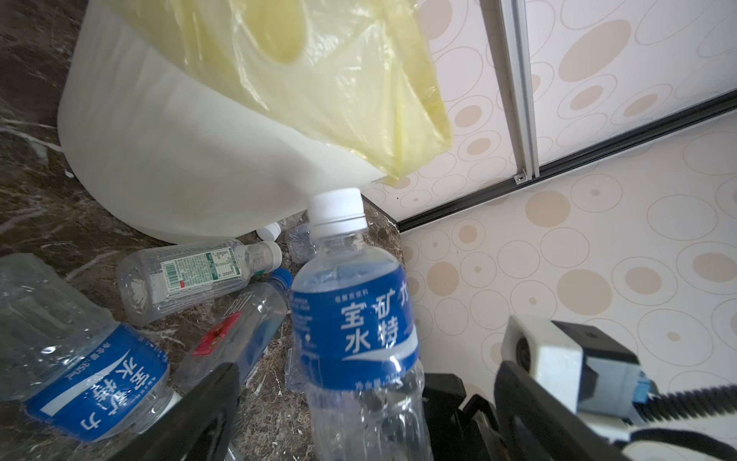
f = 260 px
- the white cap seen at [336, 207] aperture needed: 1.1in
